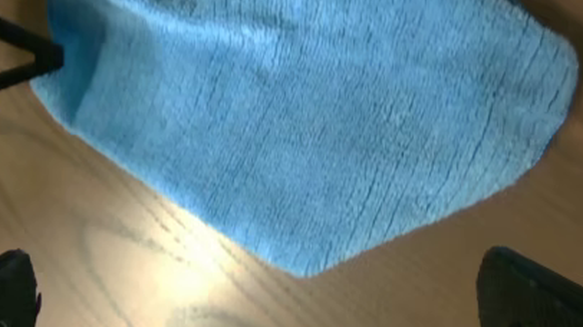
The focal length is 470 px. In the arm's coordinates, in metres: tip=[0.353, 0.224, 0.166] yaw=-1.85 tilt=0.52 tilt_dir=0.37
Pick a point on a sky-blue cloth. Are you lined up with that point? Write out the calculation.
Sky-blue cloth: pixel (316, 75)
Where the gripper would land: (353, 172)
Gap right in the picture ≈ -0.022 m
Gap up in the picture ≈ 0.054 m
Picture right, in the arm's axes = (cos(yaw), sin(yaw)) = (cos(-1.85), sin(-1.85)) = (-0.276, -0.961)
Picture up, in the arm's axes = (-sin(yaw), cos(yaw)) = (0.961, -0.276)
Move = gap right * picture right + gap up * picture up = -0.022 * (-0.276, -0.961) + 0.054 * (0.961, -0.276) = (0.058, 0.006) m
Goal = tip + move = (0.353, 0.224) + (0.058, 0.006) = (0.411, 0.230) m
Distance to move = sqrt(0.058^2 + 0.006^2) = 0.058 m
Lined up (within 0.02 m)? 0.058 >= 0.02, so no
